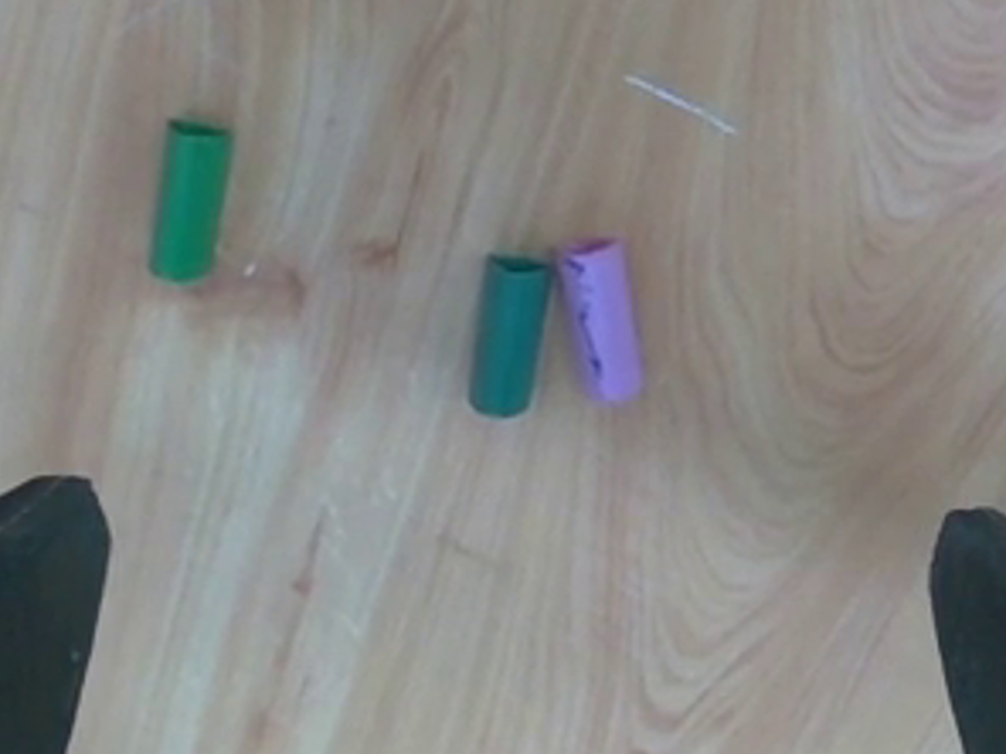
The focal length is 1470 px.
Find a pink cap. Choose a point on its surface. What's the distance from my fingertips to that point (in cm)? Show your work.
Where the fingertips would meet: at (508, 524), depth ≈ 14.9 cm
Pink cap: at (593, 259), depth ≈ 27.4 cm
Ahead = object depth - fingertip depth = 27.4 - 14.9 = 12.5 cm
Right of the fingertips ≈ 1.5 cm
Down from the fingertips ≈ -3.4 cm
Distance = √(ahead² + right² + down²) = √(12.5² + 1.5² + (-3.4)²) = 13.0 cm
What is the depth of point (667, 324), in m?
0.286
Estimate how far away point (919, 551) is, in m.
0.293
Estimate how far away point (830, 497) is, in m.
0.292
